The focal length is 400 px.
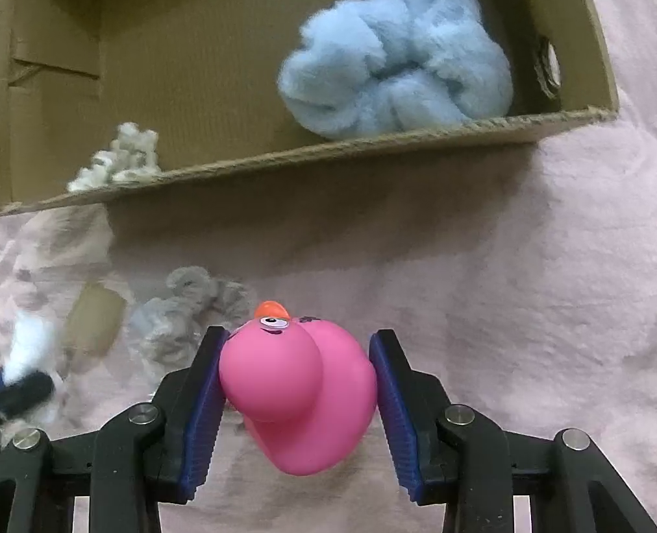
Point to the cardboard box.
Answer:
(371, 153)

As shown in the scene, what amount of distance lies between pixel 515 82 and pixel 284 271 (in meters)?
0.144

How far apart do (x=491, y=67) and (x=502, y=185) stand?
5.8 cm

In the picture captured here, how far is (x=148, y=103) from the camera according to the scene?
22.6cm

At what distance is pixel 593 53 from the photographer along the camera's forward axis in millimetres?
81

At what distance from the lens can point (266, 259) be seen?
19.6cm

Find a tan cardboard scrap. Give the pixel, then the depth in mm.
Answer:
(94,319), 214 mm

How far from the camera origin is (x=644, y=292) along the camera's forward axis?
0.408 feet

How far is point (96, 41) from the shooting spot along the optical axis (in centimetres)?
22.8

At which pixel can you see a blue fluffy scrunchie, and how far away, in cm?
(397, 68), 14.7 cm

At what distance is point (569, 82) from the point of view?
0.105m

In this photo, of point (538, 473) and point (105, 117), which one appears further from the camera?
point (105, 117)

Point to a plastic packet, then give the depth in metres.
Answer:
[189, 306], 0.174 metres

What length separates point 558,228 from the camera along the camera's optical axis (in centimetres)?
14.5

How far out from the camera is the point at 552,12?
9.9 centimetres

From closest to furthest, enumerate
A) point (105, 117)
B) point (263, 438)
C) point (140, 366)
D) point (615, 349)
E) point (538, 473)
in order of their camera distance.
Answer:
point (538, 473)
point (263, 438)
point (615, 349)
point (140, 366)
point (105, 117)

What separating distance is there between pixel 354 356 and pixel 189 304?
0.099 metres

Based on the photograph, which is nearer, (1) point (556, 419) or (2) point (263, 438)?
(2) point (263, 438)

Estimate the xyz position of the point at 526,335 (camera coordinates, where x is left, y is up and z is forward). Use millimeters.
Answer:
(-78, -28, 141)

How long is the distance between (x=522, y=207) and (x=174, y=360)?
0.166 m

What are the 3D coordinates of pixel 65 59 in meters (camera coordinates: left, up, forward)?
(0.181, 0.141, 0.204)

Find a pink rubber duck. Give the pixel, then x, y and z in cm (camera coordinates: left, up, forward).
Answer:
(295, 392), at (0.7, -3.0, 9.0)
